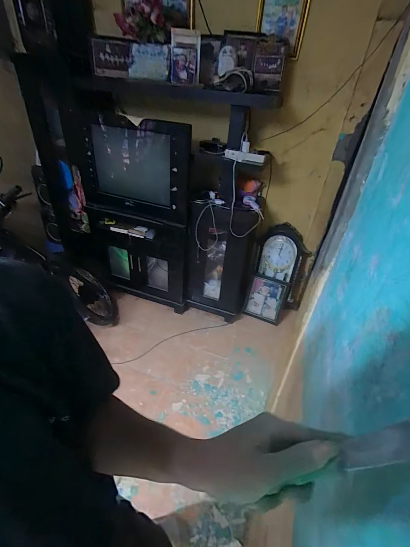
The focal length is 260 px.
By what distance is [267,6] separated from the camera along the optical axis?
1144 mm

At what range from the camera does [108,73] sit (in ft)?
4.54

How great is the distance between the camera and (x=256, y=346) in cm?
187.6

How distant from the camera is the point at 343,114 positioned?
1.43 metres

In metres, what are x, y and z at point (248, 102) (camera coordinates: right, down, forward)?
(0.206, -0.813, 1.222)

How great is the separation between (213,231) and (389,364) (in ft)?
4.66

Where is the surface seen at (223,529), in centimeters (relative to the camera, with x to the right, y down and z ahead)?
(7.9, 106.4, 111.2)

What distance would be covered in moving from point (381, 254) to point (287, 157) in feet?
4.71

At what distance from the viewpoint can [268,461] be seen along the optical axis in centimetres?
24.1

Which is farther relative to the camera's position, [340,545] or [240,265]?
[240,265]

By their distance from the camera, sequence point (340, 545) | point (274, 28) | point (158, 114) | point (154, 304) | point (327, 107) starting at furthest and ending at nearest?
point (154, 304), point (158, 114), point (327, 107), point (274, 28), point (340, 545)

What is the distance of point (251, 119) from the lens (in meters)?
1.51

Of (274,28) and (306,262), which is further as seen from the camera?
(306,262)

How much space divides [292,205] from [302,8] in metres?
1.01

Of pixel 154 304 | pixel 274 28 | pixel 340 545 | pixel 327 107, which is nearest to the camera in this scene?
pixel 340 545

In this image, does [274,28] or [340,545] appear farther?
[274,28]

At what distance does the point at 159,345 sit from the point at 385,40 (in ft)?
6.77

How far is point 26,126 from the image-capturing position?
5.609 ft

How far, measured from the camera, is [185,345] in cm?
185.7

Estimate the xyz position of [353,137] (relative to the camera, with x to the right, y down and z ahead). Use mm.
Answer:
(859, -786, 1481)

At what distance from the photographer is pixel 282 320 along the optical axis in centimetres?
200.0

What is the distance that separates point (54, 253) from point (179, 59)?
1.55m

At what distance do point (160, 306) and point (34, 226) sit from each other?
3.671 ft
